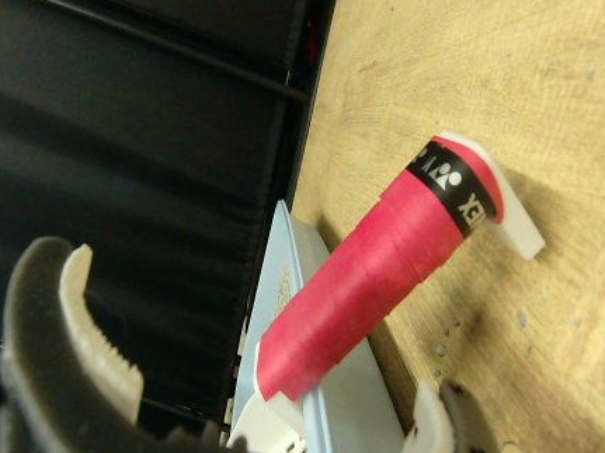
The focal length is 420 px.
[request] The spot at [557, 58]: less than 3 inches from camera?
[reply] nope
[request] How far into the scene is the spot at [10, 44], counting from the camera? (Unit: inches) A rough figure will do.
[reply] In this image, the depth of the spot at [10, 44] is roughly 22 inches.
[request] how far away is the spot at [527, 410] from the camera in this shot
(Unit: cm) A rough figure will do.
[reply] Measured from the camera, the spot at [527, 410] is 12 centimeters away.
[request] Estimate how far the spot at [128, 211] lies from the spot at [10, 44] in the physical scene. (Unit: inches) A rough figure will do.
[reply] Taking depth into account, the spot at [10, 44] and the spot at [128, 211] are 12 inches apart.
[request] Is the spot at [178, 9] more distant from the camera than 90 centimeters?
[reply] nope
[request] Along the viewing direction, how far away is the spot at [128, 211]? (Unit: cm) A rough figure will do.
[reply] From the lens, the spot at [128, 211] is about 64 centimeters away.
